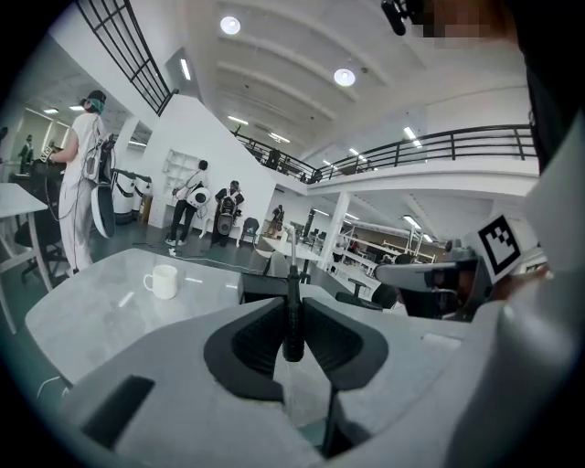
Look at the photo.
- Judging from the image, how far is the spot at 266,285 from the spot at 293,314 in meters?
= 0.51
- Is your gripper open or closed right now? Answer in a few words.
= It looks slightly open.
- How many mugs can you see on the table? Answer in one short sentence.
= There is one mug on the table.
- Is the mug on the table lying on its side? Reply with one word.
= No
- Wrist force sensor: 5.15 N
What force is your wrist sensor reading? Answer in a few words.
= 5.15 N
